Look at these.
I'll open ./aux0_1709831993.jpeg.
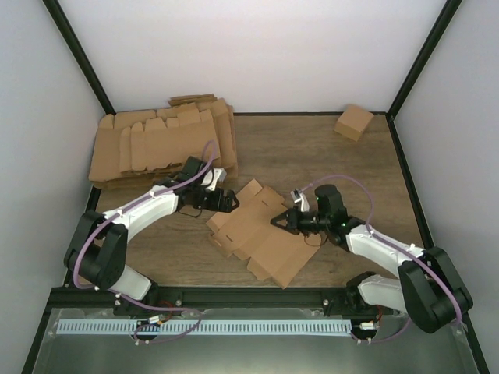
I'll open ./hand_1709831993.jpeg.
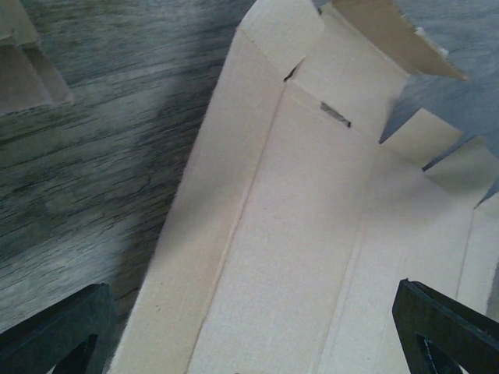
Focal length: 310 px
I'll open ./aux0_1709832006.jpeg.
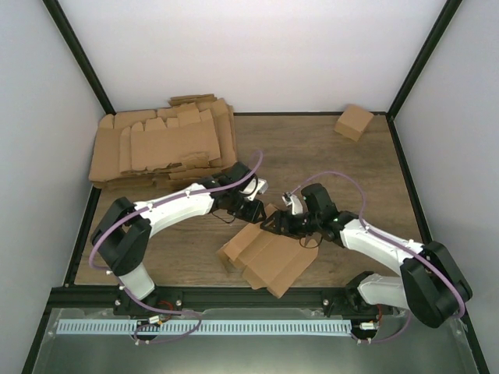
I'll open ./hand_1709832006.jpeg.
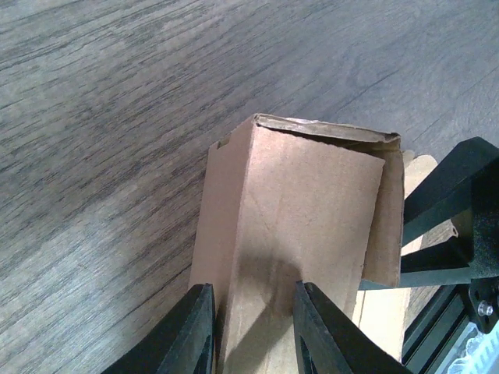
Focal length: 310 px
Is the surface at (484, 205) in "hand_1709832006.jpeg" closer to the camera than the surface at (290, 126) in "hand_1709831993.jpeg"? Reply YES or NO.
YES
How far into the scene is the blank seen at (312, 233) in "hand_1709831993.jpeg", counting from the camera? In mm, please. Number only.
202
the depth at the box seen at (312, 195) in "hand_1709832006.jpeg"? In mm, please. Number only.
93
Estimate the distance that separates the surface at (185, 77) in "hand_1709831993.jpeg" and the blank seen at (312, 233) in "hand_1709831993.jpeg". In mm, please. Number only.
124
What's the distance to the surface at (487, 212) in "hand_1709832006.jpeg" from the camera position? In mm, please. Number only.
121
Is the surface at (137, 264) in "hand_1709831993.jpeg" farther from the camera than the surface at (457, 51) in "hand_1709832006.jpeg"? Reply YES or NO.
NO
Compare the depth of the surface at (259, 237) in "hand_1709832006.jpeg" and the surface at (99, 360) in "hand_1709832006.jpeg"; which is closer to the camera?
surface at (259, 237) in "hand_1709832006.jpeg"
